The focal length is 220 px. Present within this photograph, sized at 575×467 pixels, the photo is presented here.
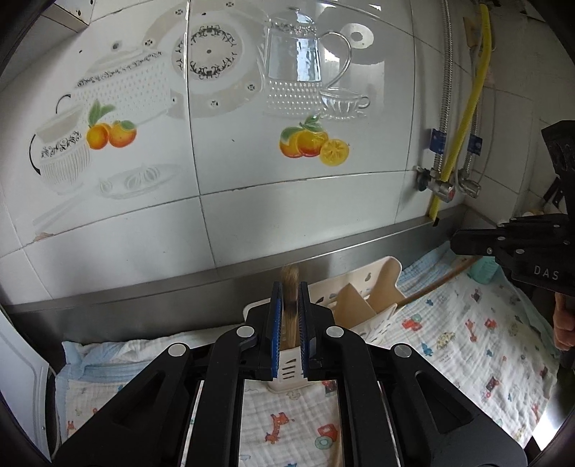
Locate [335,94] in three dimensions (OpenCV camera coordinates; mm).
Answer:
(57, -172, 234)

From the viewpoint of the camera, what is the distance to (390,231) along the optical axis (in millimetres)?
381

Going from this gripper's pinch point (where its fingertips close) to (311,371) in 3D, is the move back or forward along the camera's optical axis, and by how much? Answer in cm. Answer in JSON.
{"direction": "back", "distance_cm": 6.7}

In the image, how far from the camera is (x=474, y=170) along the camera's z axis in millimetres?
438

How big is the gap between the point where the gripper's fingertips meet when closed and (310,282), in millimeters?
225

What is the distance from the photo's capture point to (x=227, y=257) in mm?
297

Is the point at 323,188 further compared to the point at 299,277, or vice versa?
the point at 299,277

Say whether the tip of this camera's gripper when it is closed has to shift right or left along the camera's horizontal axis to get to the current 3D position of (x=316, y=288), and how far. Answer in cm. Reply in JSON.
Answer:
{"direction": "right", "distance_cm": 3.0}

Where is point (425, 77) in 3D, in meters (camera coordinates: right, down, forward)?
(0.234, -0.267, 0.258)

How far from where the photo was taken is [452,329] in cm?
29.7

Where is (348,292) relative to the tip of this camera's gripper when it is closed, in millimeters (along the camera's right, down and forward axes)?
(71, 38, 125)

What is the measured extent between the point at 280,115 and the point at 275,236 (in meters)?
0.160

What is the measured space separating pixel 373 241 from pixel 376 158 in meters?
0.138

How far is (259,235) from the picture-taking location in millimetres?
299

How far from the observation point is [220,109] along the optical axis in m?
0.199

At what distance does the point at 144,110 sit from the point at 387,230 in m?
0.412

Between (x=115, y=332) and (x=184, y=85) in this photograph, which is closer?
(x=184, y=85)

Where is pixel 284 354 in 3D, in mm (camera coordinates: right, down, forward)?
(-5, 106, 171)

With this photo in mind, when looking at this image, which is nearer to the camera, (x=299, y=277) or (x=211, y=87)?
(x=211, y=87)

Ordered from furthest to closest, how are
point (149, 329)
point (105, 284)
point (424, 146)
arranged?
point (424, 146) > point (149, 329) > point (105, 284)

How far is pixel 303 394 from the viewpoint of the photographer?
0.787 feet

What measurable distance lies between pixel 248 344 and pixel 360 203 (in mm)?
308

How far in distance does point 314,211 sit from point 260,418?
0.299m

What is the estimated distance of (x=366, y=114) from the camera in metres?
0.263

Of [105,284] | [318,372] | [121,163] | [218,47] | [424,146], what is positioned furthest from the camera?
[424,146]

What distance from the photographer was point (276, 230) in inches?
12.02

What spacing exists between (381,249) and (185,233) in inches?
12.73
